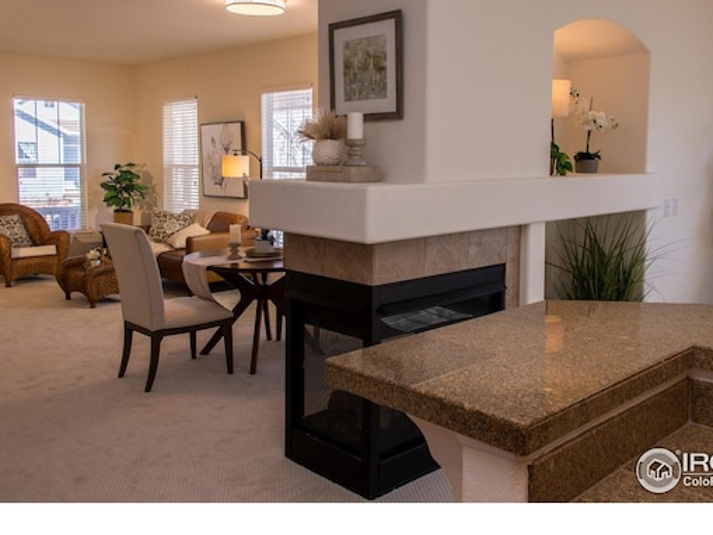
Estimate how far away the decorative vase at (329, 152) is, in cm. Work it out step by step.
Edge pixels: (311, 152), (346, 152)
True span ≈ 14.7 cm
Span in the image = 346 − 311 = 35 px
Focal length ≈ 690 px
Depth = focal length × true span ÷ span in the image = 690 × 14.7 ÷ 35 = 289.8 cm
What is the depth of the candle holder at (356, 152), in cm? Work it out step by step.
Edge pixels: (355, 138), (355, 166)
True span ≈ 11.7 cm
Span in the image = 166 − 138 = 28 px
Depth = focal length × true span ÷ span in the image = 690 × 11.7 ÷ 28 = 288.3 cm
